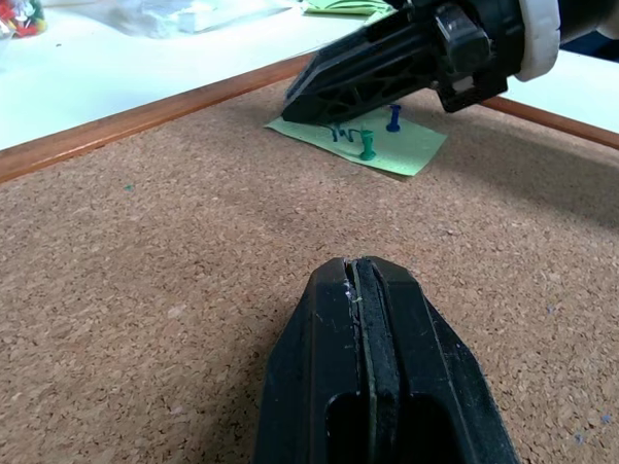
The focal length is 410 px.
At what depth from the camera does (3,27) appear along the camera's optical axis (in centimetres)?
29.6

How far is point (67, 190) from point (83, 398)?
8.7 centimetres

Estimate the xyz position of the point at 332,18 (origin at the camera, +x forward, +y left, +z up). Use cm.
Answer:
(45.0, -2.5, 23.9)

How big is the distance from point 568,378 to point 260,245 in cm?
9.6

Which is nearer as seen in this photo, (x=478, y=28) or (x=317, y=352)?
(x=317, y=352)

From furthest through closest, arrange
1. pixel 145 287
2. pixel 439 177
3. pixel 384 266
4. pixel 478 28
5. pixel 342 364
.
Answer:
1. pixel 439 177
2. pixel 478 28
3. pixel 145 287
4. pixel 384 266
5. pixel 342 364

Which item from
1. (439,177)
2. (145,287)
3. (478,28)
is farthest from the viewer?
(439,177)

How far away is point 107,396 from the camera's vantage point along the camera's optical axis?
91 millimetres

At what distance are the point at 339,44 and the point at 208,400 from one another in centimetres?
18.2

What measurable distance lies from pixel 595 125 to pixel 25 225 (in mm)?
330

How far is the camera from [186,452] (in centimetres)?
8.3

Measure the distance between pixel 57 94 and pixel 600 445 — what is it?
28.9cm

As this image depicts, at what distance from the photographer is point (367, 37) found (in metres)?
0.200

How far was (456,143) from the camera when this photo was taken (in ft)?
0.673

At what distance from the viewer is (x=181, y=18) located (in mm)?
341

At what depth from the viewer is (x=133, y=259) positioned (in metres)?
0.124

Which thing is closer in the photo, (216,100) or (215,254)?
(215,254)

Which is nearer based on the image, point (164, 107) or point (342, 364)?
point (342, 364)

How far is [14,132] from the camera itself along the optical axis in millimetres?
198

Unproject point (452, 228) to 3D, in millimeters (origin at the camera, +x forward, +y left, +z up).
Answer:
(150, -53, 1)

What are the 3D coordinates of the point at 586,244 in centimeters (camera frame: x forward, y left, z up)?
(14.9, -10.4, -0.5)

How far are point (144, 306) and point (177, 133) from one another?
4.05 inches

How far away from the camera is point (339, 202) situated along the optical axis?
15.6 centimetres
